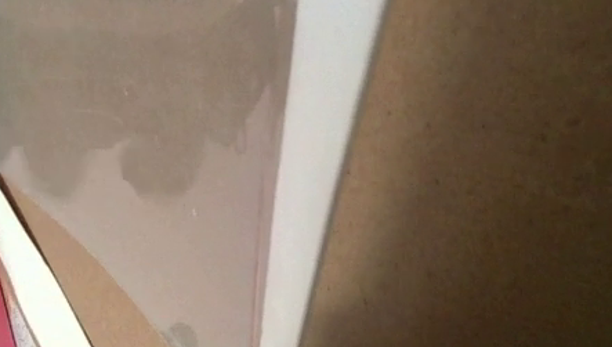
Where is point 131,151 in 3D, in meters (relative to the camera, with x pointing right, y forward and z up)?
(-0.042, 0.140, 0.005)

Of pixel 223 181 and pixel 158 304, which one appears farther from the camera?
pixel 158 304

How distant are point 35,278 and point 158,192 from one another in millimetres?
145

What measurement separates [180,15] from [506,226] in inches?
2.91

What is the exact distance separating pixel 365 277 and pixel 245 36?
0.140ft

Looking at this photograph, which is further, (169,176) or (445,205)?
(169,176)

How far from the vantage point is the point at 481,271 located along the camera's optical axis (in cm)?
6.9

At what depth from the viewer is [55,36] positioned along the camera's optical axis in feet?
0.562

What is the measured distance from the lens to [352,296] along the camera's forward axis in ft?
0.282

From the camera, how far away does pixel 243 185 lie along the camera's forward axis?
105mm

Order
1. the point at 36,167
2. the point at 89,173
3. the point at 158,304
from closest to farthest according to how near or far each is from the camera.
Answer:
1. the point at 158,304
2. the point at 89,173
3. the point at 36,167

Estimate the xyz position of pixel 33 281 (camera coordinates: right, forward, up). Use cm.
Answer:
(-12.1, 25.0, -4.8)

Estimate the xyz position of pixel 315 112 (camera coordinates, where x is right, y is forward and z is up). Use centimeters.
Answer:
(0.1, 8.6, 0.9)

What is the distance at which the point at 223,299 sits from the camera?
11.7 cm

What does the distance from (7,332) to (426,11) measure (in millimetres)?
338

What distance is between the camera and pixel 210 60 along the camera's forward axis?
0.106 metres

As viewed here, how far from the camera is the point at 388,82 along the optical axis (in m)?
0.075

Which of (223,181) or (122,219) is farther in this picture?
(122,219)

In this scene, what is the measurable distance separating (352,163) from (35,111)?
0.156 metres

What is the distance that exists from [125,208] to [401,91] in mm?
99

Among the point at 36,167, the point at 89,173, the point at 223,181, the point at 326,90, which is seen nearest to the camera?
the point at 326,90

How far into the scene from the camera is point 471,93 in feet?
0.221

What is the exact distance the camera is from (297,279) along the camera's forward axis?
96 mm
